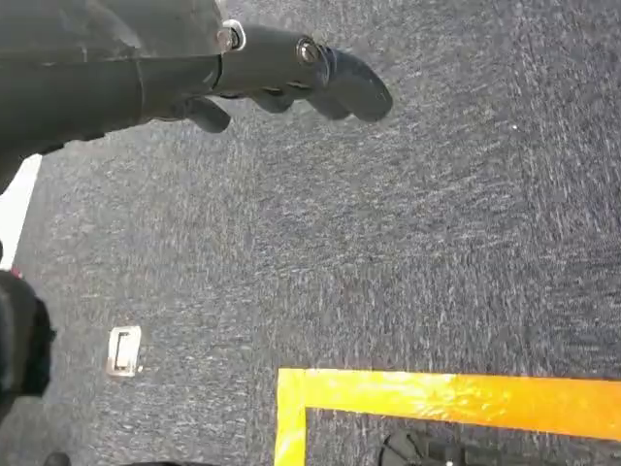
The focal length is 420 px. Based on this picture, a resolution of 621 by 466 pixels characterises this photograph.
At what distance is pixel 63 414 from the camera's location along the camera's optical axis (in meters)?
1.044

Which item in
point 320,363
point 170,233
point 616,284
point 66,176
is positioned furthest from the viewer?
point 66,176

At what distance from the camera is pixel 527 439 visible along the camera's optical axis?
0.464 metres

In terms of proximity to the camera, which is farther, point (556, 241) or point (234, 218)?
point (234, 218)

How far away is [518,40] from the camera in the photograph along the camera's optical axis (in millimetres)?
599

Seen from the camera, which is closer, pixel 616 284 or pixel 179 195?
pixel 616 284

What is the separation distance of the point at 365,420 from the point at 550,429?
0.745ft

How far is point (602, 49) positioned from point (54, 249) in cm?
148.6

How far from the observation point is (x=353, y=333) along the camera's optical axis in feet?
2.070

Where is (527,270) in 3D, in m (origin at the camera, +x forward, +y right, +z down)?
(0.514, 0.261, 0.045)

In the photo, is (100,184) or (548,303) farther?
(100,184)

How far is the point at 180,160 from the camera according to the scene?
3.406 ft

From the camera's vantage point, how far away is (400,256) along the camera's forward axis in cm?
61.6

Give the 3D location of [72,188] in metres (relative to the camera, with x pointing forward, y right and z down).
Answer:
(1.377, -0.817, -0.152)

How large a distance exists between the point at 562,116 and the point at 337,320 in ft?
1.358

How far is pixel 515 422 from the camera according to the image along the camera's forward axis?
0.476 metres

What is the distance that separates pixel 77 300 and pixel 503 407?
1.127 metres

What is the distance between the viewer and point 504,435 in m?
0.477

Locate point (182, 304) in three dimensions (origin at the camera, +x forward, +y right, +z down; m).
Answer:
(0.885, -0.277, 0.154)

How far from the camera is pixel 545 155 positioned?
1.762 ft

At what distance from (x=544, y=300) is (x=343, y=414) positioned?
1.015 feet

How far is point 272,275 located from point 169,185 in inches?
17.61

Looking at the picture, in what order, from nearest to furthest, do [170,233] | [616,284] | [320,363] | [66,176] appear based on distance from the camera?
[616,284], [320,363], [170,233], [66,176]
